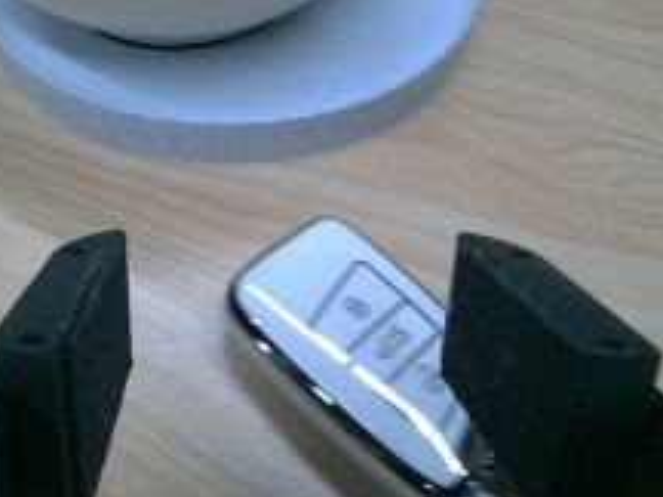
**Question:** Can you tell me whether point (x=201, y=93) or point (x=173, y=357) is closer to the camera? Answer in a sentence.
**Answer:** That's point (x=173, y=357).

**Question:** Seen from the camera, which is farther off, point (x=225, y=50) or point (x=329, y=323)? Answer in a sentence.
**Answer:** That's point (x=225, y=50).

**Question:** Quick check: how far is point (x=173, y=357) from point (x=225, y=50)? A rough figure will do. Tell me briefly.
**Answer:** Estimated: 4 inches.

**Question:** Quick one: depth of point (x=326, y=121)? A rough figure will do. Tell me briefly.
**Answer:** About 7 inches.

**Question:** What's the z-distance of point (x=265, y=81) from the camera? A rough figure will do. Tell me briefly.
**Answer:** Close to 7 inches.

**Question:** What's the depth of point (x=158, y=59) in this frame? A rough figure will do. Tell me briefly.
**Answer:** About 8 inches from the camera.

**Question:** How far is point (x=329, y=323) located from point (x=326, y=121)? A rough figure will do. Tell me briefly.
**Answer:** 3 inches

